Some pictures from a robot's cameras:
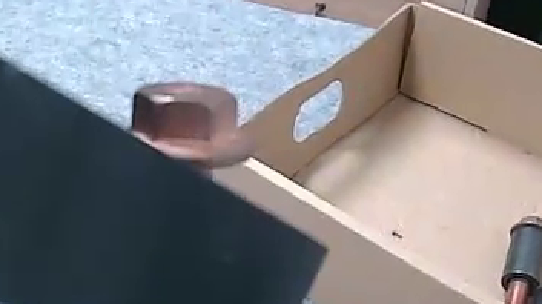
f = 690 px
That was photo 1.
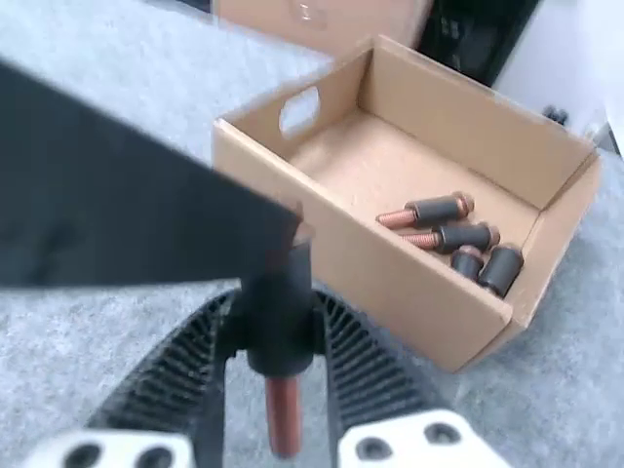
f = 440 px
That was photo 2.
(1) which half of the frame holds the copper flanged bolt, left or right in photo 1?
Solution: Left
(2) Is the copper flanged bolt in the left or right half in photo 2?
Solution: Right
